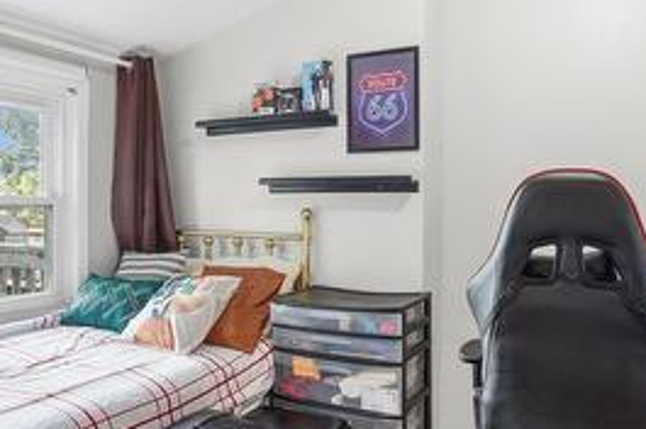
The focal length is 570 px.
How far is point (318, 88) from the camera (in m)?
2.81
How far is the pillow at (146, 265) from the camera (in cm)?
306.8
